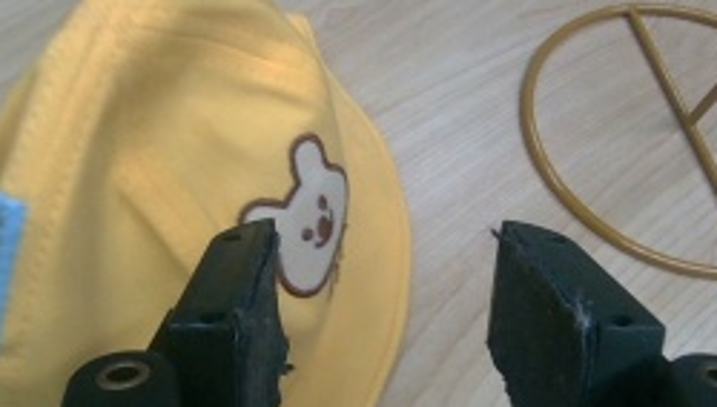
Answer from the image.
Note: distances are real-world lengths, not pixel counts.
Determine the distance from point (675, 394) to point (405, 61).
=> 27 cm
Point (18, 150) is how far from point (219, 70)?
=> 6 cm
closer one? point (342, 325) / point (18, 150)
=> point (18, 150)
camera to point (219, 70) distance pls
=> 17 cm
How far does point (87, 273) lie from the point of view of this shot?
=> 15 cm
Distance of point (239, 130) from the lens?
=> 18 cm
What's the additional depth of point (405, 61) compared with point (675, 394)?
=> 25 cm
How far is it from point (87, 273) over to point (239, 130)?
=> 6 cm
